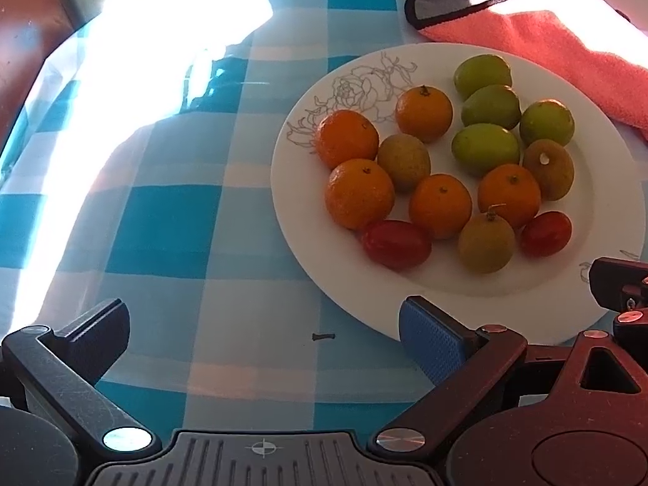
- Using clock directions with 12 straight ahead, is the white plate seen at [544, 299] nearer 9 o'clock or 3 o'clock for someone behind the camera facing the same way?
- 3 o'clock
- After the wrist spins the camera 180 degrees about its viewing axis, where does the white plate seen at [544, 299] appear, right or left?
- Left
